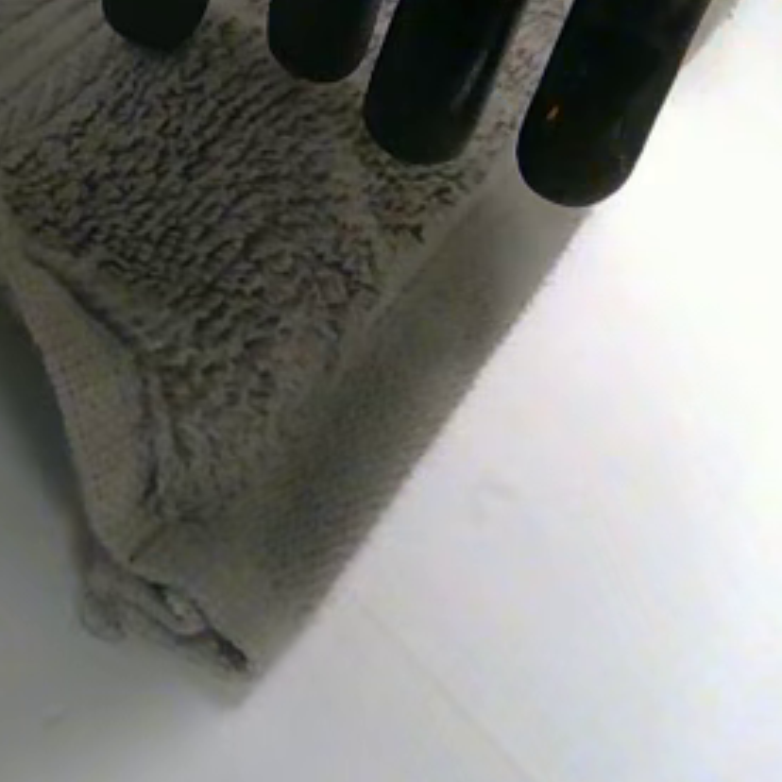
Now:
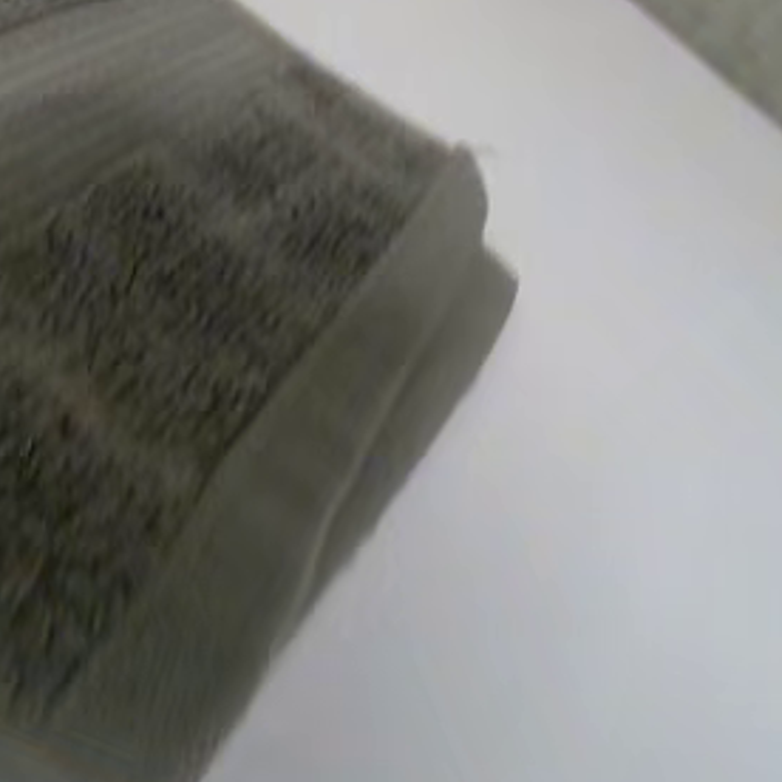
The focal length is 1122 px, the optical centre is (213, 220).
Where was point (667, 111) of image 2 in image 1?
out of view
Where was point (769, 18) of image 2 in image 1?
out of view
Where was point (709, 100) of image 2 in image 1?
out of view
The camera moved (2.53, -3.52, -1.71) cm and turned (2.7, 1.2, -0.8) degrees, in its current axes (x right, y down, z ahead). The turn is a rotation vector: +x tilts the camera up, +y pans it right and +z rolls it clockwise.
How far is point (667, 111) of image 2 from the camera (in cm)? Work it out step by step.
Match in image 1: out of view, so can't triangulate
Depth by eye ≈ 53.1 cm
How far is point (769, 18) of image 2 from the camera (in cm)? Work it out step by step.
Match in image 1: out of view, so can't triangulate
Depth by eye ≈ 56.1 cm
